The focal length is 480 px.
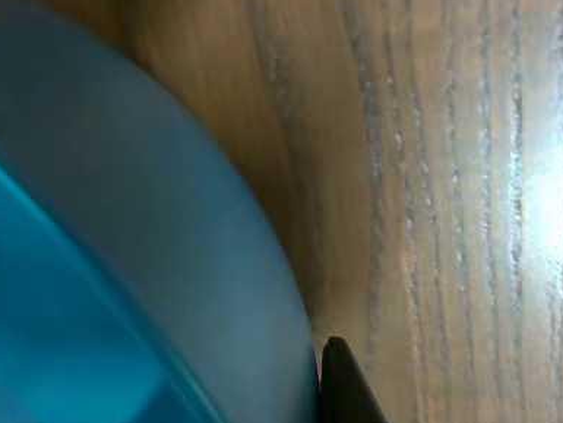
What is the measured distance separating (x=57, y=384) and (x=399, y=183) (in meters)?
0.097

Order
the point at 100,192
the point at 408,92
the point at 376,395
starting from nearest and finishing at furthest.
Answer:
the point at 100,192 < the point at 408,92 < the point at 376,395

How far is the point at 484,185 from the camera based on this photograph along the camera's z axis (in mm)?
89

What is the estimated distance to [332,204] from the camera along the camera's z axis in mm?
97

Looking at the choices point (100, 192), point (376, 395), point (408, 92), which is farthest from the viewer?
point (376, 395)

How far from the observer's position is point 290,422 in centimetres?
6.8

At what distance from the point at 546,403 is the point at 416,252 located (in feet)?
0.158

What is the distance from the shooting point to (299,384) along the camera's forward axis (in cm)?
7.3

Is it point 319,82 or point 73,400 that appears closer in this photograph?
point 319,82

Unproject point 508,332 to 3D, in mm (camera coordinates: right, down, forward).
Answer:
(49, 26, 100)

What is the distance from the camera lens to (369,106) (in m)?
0.087

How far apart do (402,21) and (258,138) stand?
0.113 ft

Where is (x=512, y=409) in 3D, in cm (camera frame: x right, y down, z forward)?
(5.4, 4.6, 10.7)

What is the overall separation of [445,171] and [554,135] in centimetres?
2.0

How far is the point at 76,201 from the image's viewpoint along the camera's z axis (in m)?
0.054

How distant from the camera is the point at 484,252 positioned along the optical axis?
0.308 feet

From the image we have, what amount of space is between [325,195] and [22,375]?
91 millimetres

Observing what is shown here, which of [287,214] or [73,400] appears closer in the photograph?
[287,214]

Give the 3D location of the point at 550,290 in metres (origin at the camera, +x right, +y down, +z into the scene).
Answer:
(0.055, 0.016, 0.094)

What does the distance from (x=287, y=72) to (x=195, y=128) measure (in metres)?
0.020

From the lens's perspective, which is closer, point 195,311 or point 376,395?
point 195,311

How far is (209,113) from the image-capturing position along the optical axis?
0.095 metres

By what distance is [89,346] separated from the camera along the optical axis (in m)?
0.117
